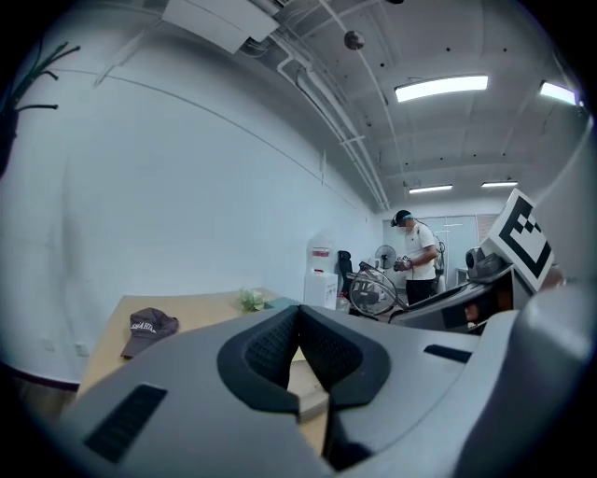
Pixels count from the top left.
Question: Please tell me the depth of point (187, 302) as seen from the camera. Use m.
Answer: It's roughly 0.683 metres from the lens.

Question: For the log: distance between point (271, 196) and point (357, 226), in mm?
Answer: It's about 2550 millimetres.

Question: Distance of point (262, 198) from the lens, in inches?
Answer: Roughly 53.4 inches from the viewpoint.

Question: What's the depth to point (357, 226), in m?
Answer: Maybe 3.319 metres.

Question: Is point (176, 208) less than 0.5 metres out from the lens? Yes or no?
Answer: No.

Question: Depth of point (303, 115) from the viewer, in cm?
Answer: The camera is 193.7 centimetres from point (303, 115).

